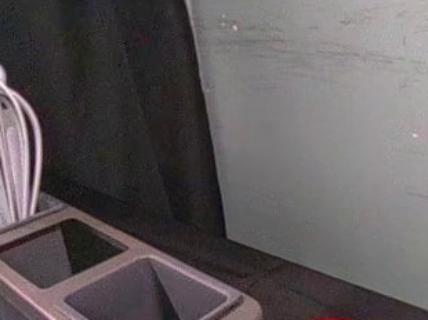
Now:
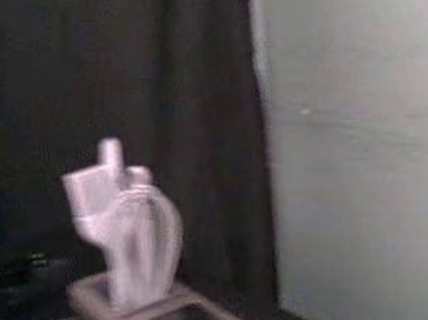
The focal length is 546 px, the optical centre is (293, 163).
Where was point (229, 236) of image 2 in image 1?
[165, 169]
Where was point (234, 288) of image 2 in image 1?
[161, 218]
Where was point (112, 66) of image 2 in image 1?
out of view
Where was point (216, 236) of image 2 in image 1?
[150, 170]
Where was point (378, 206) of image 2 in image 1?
[318, 124]
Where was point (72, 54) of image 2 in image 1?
out of view
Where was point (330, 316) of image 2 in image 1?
[277, 244]
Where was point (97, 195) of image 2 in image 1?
out of view
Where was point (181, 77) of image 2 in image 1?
out of view
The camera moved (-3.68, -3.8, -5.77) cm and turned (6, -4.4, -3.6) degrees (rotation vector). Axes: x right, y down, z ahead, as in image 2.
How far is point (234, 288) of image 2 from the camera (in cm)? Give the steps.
In image 1: (161, 218)
Lens distortion: small
With the camera's turn undone = (161, 218) rotated by (-6, 4.4, 3.6) degrees = (198, 268)
Shift in x = 198 − 234 = -36 px
Pixels from centre = 198 − 293 = -95 px
Depth = (focal length × move right − pixels from centre × move ahead) / shift = (546 × (-3.68) − (-95) × (-5.77)) / (-36) = (-2009.28 − 548.15) / (-36) = -2557.43 / (-36) = 71.0 cm
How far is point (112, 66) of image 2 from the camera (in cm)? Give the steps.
In image 1: out of view, so can't triangulate
Depth by eye ≈ 90.2 cm
